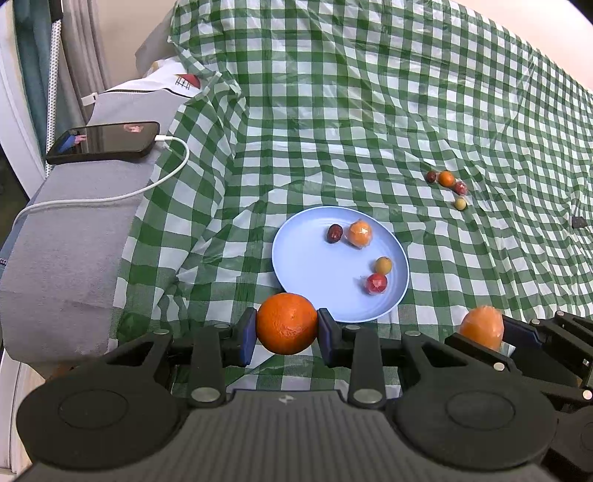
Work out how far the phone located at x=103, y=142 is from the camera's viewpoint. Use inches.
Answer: 10.9
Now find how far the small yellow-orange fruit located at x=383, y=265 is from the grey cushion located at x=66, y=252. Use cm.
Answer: 38.8
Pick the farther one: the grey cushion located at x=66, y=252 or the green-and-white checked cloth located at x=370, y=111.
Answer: green-and-white checked cloth
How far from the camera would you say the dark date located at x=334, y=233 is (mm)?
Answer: 411
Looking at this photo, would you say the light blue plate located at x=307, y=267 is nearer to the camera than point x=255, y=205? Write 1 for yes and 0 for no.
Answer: 1
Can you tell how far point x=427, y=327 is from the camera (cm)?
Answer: 33.7
